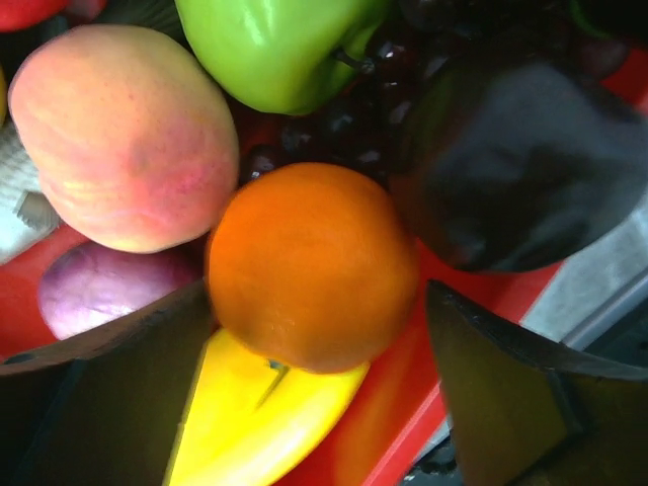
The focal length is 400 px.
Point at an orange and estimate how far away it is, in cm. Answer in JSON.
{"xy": [314, 257], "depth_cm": 11.3}
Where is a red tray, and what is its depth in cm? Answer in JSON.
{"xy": [397, 410], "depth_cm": 17.0}
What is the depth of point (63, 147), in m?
0.120
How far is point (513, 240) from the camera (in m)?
0.097
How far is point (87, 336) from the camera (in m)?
0.092
